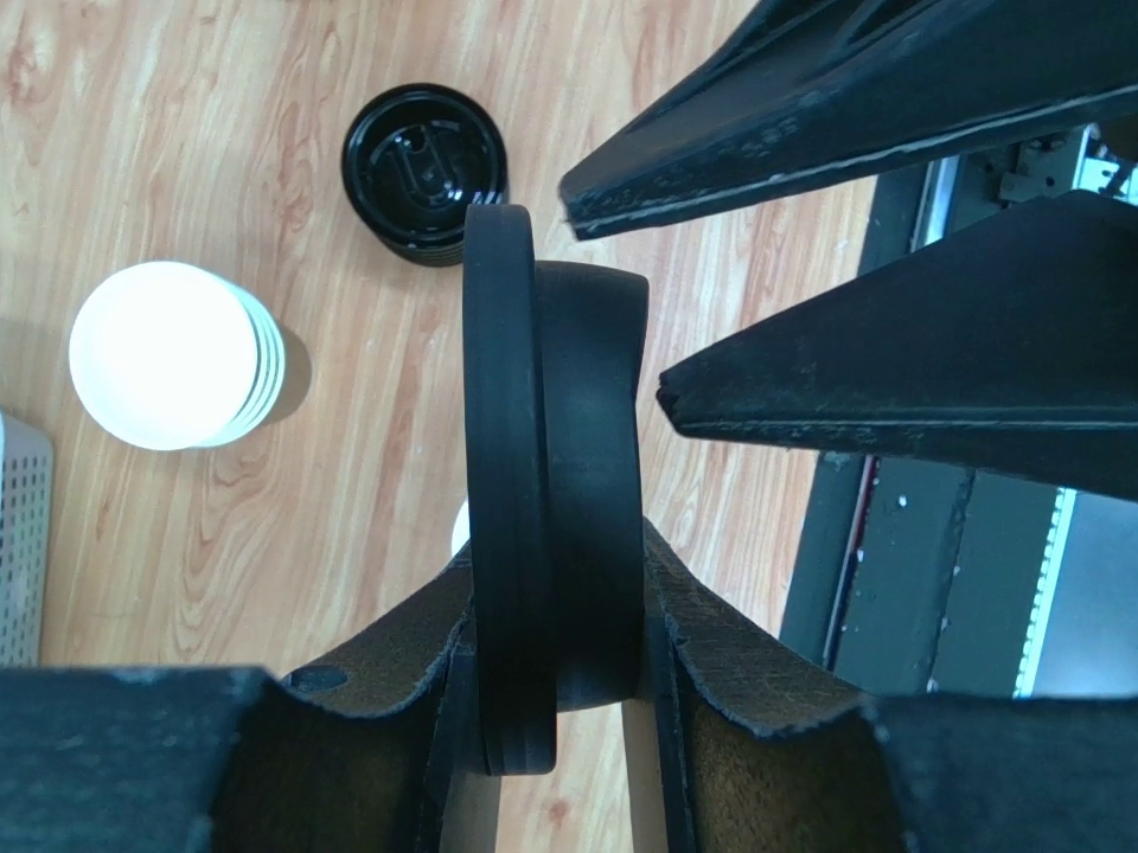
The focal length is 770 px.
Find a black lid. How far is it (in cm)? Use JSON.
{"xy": [426, 158], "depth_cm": 43.0}
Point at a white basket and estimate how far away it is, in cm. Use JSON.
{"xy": [16, 457], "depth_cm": 43.1}
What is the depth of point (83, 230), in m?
0.49
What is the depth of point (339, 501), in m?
0.49
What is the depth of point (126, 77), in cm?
49.1
